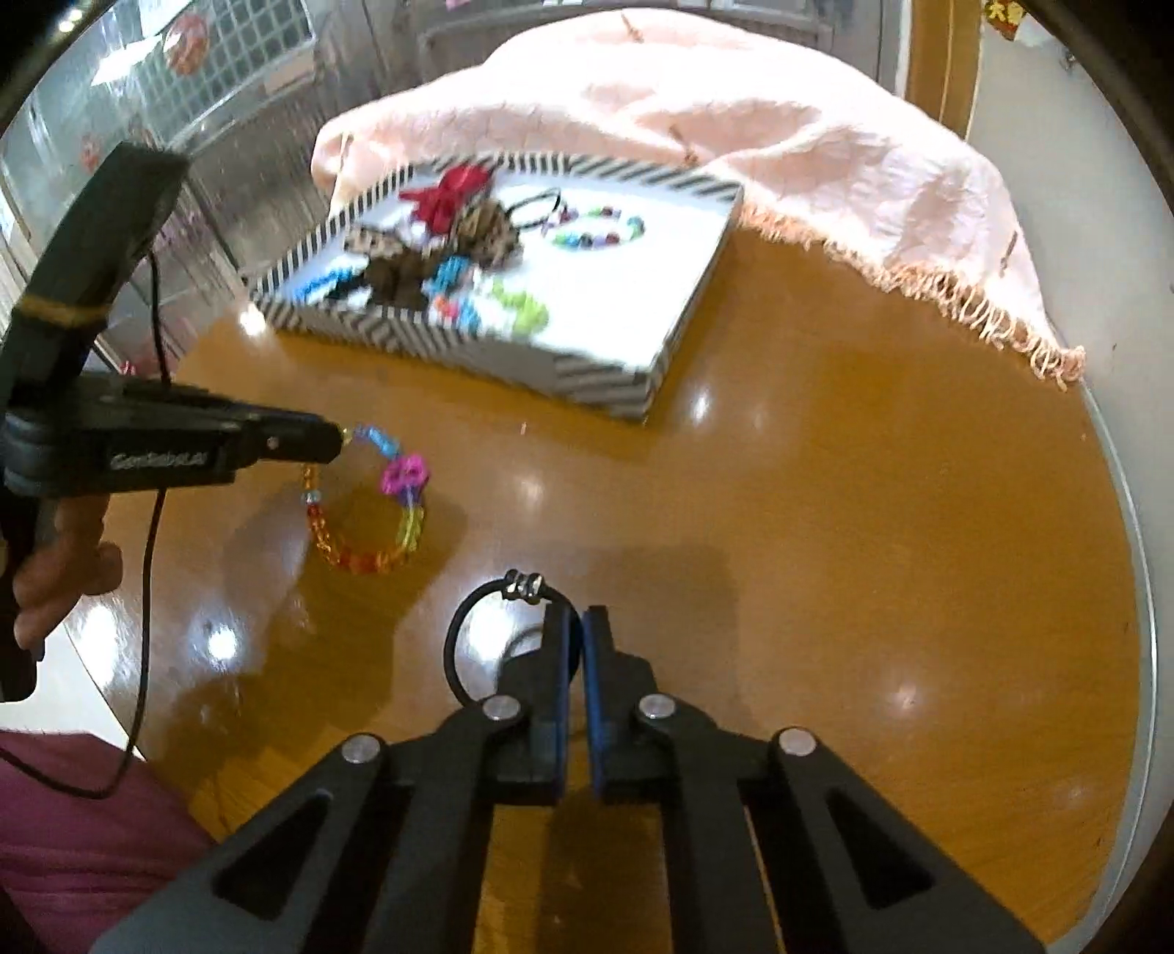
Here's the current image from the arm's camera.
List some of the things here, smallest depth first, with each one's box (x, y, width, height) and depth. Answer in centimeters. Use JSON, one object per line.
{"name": "striped white box", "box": [252, 153, 491, 267], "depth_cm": 22.6}
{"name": "red hair bow", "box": [399, 165, 91, 71], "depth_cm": 30.7}

